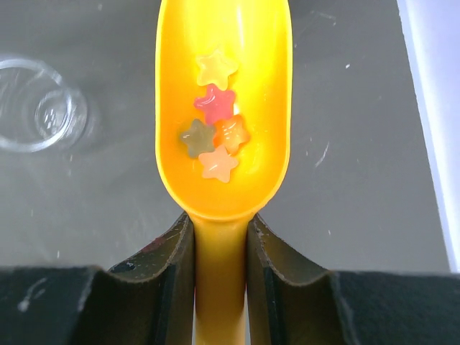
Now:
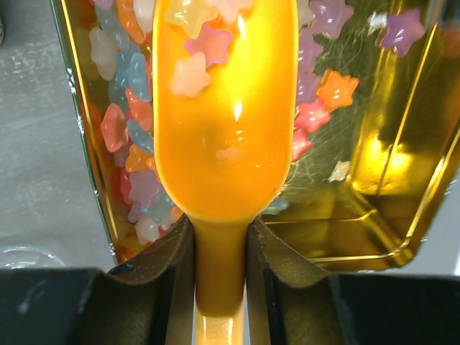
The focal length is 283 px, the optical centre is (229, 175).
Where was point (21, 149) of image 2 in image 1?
[67, 24]
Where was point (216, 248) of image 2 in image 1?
moved
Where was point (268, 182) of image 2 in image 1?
moved
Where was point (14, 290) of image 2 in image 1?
on the gripper
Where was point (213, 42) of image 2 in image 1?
out of view
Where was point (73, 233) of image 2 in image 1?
[96, 86]
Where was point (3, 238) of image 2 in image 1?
[54, 85]
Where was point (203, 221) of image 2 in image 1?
moved
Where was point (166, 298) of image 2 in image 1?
on the gripper
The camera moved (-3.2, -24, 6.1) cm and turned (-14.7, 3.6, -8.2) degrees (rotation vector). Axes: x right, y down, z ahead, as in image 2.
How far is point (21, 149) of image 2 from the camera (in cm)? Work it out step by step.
Same point in image 1: (67, 24)
Lens distortion: small
Corrected for the turn = (67, 24) rotated by (14.7, -3.6, 8.2) degrees = (39, -128)
Parallax in y = -128 - 149 = -277 px
Pixels from centre = -128 - 175 = -303 px
Depth = (focal length * move down - pixels from centre * move ahead) / parallax = (283 * (-24) - (-303) * 6.1) / (-277) = (-6792 - (-1848.3)) / (-277) = -4943.7 / (-277) = 17.8 cm
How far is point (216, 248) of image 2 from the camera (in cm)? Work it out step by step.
Same point in image 1: it moved, so can't triangulate
Depth by eye: about 11.3 cm
